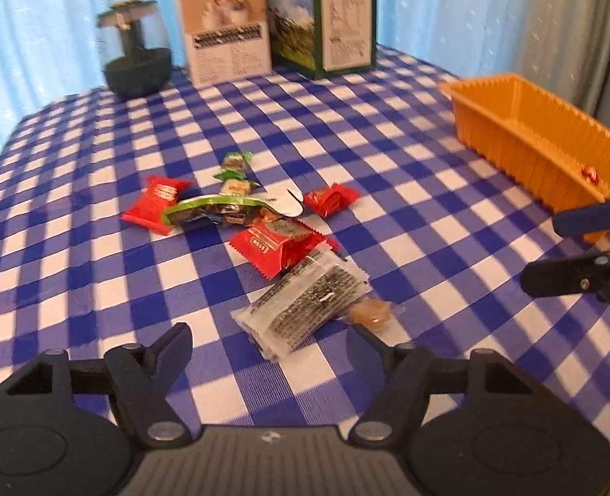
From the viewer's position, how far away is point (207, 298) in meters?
0.244

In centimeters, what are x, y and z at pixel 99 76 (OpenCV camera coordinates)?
(-50.9, -43.6, 70.8)

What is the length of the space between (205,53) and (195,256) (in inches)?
15.17

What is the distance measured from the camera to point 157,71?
494 millimetres

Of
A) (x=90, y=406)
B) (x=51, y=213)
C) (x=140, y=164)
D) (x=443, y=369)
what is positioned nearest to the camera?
(x=443, y=369)

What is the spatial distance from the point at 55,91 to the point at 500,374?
1.035m

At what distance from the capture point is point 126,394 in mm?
68

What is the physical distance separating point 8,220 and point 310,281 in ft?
1.125

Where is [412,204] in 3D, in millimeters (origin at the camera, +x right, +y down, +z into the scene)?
(99, -40, 317)

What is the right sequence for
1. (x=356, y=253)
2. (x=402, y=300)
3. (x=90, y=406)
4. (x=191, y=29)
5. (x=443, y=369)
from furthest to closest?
(x=191, y=29), (x=356, y=253), (x=402, y=300), (x=90, y=406), (x=443, y=369)

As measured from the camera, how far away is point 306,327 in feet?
0.693

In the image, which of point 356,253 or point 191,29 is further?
point 191,29

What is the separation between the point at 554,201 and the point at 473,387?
333mm

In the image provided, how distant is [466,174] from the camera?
0.353 meters

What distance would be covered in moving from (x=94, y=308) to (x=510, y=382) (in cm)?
26.3

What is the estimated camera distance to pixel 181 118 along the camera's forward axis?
17.19 inches

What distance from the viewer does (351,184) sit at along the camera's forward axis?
0.334 m

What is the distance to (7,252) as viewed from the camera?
263mm

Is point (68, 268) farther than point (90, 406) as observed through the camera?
Yes

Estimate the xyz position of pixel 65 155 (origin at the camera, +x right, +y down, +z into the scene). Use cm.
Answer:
(-31.5, -12.4, 38.2)

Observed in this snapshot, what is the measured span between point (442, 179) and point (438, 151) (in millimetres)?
57

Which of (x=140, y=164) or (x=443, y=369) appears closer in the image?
(x=443, y=369)

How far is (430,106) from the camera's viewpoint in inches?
18.24
